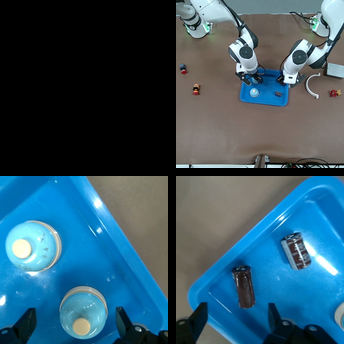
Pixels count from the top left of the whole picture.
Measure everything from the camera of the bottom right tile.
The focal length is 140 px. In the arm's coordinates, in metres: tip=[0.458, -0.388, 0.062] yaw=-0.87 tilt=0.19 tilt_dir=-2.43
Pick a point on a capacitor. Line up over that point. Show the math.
Capacitor: at (243, 286)
Going straight down, the gripper lands at: (239, 295)
Gap right in the picture ≈ 0.007 m
Gap up in the picture ≈ 0.015 m
Picture right, in the arm's axes = (cos(yaw), sin(yaw)) = (cos(-0.87), sin(-0.87)) = (0.645, -0.764)
Picture up, in the arm's axes = (-sin(yaw), cos(yaw)) = (0.764, 0.645)
Move = gap right × picture right + gap up × picture up = 0.007 × (0.645, -0.764) + 0.015 × (0.764, 0.645) = (0.016, 0.004) m
Goal = tip + move = (0.458, -0.388) + (0.016, 0.004) = (0.474, -0.384) m
Length of the move = √(0.016² + 0.004²) = 0.016 m
Lined up before the move (within 0.02 m)? 0.016 < 0.02, so yes
